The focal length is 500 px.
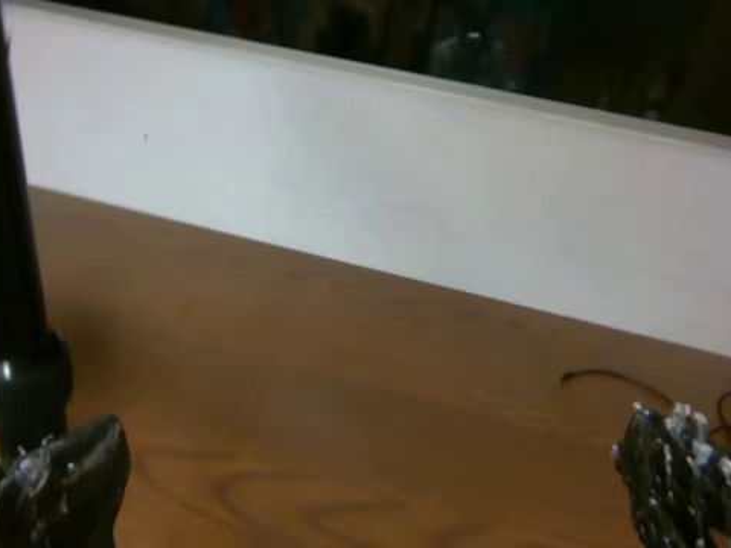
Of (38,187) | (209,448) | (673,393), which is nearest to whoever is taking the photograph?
(209,448)

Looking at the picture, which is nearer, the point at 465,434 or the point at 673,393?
the point at 465,434

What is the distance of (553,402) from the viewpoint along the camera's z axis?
28.01 inches

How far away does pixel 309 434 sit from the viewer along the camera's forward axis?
1.942ft

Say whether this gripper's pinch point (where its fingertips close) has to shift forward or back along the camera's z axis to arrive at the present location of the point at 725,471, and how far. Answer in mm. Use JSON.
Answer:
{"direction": "back", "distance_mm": 26}

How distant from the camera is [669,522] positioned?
7.8 cm

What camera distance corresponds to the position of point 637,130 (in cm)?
80.5

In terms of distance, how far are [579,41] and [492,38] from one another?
14.4 cm

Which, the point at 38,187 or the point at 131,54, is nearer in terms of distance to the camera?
the point at 131,54

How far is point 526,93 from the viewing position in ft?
2.87

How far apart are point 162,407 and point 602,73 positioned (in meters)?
0.86

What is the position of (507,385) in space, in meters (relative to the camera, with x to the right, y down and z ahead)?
(0.210, 0.165, 0.731)

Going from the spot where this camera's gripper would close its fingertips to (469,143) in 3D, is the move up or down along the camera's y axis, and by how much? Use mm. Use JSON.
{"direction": "up", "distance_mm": 263}

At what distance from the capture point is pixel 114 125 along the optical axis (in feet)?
3.26

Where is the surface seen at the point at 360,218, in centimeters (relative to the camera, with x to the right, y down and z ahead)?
(-1.1, -10.8, 96.5)

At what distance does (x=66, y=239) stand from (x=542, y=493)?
88.8 cm

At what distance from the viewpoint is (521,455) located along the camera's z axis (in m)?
0.61

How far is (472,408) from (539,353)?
0.20 meters

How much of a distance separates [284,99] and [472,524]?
745 mm

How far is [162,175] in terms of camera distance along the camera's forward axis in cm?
101.7

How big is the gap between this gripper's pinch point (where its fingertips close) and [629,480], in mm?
49

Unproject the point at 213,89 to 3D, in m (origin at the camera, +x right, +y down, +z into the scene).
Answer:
(-0.284, -0.347, 0.921)

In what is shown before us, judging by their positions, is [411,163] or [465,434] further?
[411,163]

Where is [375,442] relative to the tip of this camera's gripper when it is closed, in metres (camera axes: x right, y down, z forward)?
(0.012, 0.169, 0.503)

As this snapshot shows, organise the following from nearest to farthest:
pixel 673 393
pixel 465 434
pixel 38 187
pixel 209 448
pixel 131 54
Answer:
pixel 209 448 → pixel 465 434 → pixel 673 393 → pixel 131 54 → pixel 38 187

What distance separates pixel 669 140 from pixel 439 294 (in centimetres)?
45.9

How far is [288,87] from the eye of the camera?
89.1cm
